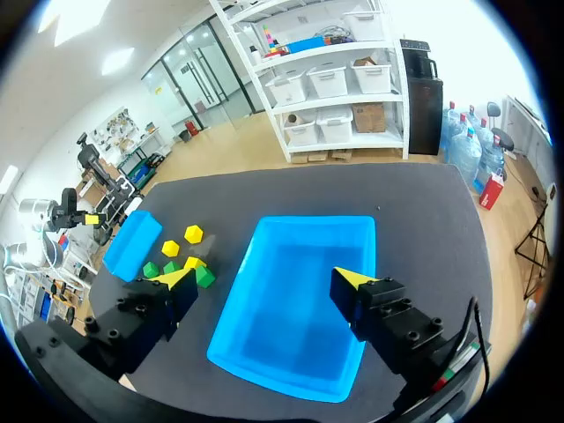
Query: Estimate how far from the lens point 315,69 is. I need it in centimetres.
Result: The depth is 119.7 centimetres.
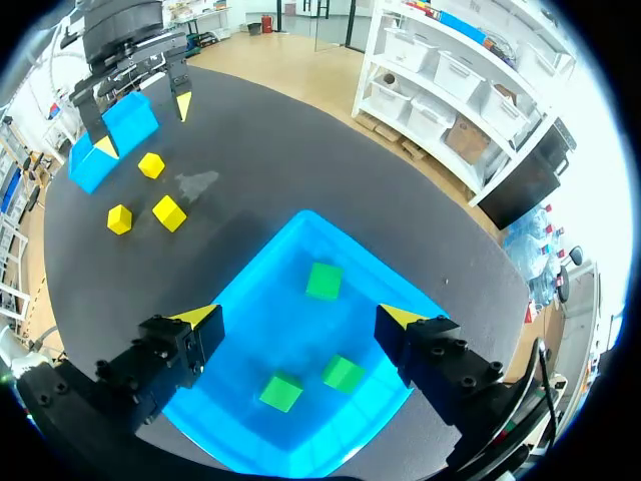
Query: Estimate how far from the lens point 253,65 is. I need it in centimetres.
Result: The depth is 174.9 centimetres.
